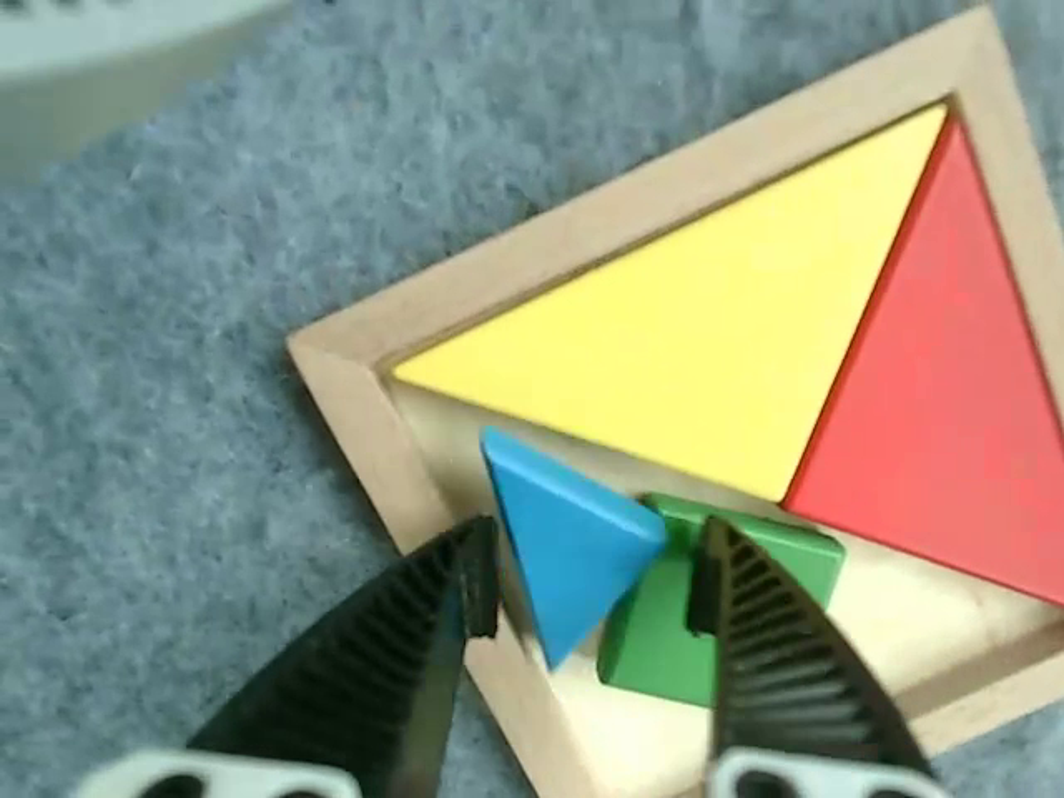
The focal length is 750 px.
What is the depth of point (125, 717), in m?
0.14
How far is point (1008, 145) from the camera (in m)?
0.12
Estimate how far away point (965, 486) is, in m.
0.13
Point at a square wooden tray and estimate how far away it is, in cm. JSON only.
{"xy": [358, 418], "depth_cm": 12.3}
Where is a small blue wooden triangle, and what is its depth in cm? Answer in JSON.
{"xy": [566, 532], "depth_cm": 11.8}
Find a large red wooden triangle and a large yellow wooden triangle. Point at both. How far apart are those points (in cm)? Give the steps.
Large red wooden triangle: pixel (948, 383), depth ≈ 12.5 cm
Large yellow wooden triangle: pixel (699, 333), depth ≈ 12.2 cm
Offset across the image ≈ 4.3 cm
Depth offset = 12.5 - 12.2 = 0.3 cm
Total distance = sqrt(offset across the image^2 + depth offset^2) = sqrt(4.3^2 + 0.3^2) = 4.3 cm
